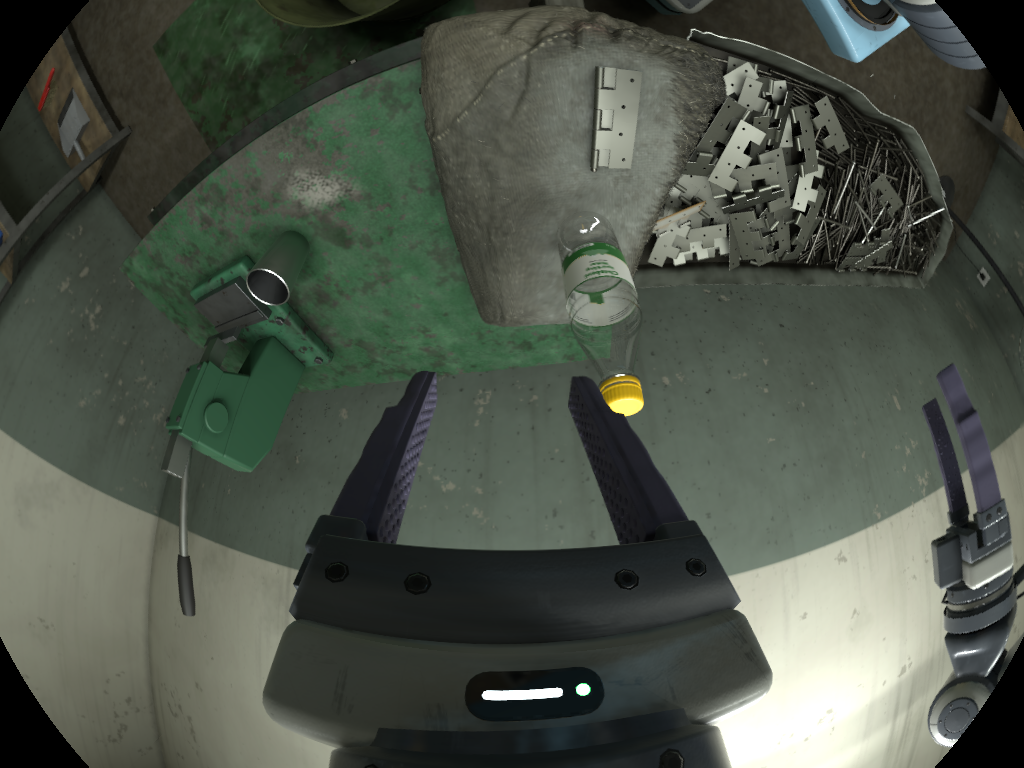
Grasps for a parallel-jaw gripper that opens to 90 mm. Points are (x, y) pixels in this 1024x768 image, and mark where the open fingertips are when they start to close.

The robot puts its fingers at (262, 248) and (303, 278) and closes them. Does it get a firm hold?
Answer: Yes

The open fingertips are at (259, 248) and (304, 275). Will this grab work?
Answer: Yes

